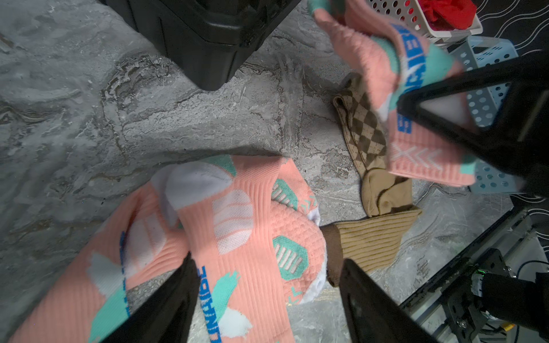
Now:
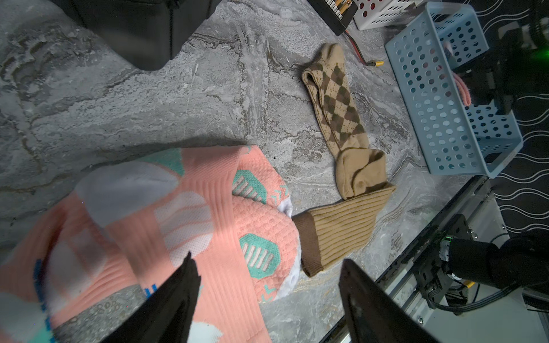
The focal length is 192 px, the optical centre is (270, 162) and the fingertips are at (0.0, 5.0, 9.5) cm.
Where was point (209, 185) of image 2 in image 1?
[254, 186]
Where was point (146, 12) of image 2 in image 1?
[222, 49]
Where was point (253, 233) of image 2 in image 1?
[285, 236]
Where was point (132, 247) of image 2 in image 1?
[193, 231]
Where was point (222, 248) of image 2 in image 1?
[258, 245]
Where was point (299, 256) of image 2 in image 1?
[325, 264]
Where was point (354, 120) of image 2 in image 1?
[381, 143]
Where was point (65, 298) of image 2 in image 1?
[135, 267]
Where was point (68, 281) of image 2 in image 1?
[139, 254]
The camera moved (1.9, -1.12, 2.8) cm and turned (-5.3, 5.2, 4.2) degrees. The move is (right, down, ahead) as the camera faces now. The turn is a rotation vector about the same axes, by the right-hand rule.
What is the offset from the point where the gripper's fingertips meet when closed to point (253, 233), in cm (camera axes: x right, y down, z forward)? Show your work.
In image 1: (285, 236)
Lens distortion: small
Corrected for the turn = (285, 236) rotated by (5.3, -5.2, -4.2) degrees = (272, 215)
Disparity in x = 272 - 253 = 19 px
Pixels from centre = 272 - 270 = 2 px
Depth = (focal length * move right - pixels from centre * move ahead) / disparity = (192 * 1.9 - 2 * 2.8) / 19 = (364.8 - 5.6) / 19 = 359.2 / 19 = 18.9 cm
Right of the camera: about -1.6 cm
Down from the camera: about 6.6 cm
From the fingertips = (right, down, depth) - fingertips = (-1.6, 6.6, 18.9) - (0.0, 5.0, 9.5) = (-1.6, 1.6, 9.4) cm
Between the fingers? no
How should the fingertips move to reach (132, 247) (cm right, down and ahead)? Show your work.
In image 1: (193, 231)
Lens distortion: small
Corrected for the turn = (193, 231) rotated by (5.3, -5.2, -4.2) degrees = (179, 220)
Disparity in x = 179 - 132 = 47 px
Pixels from centre = 179 - 270 = -91 px
Depth = (focal length * move right - pixels from centre * move ahead) / disparity = (192 * 1.9 - (-91) * 2.8) / 47 = (364.8 - (-254.8)) / 47 = 619.6 / 47 = 13.2 cm
Right of the camera: about -9.5 cm
Down from the camera: about 5.5 cm
From the fingertips = (right, down, depth) - fingertips = (-9.5, 5.5, 13.2) - (0.0, 5.0, 9.5) = (-9.5, 0.5, 3.7) cm
Between the fingers? no
